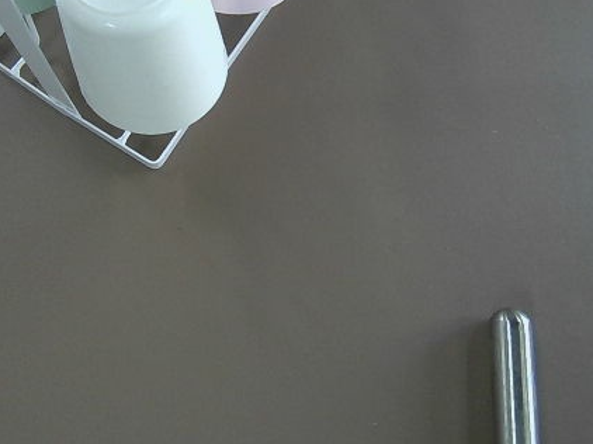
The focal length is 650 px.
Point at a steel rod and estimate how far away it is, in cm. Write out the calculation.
Position in the image: (516, 402)
Endpoints: (495, 413), (537, 410)
Span in the image = √((537 − 495)² + (413 − 410)²) = 42 px
Real span ≈ 2.3 cm
Depth = focal length × real span / span in the image = 650 × 2.3 / 42 = 35.6 cm
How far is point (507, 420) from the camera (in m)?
0.375
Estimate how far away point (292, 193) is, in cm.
40.7
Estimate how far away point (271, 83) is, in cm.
42.2
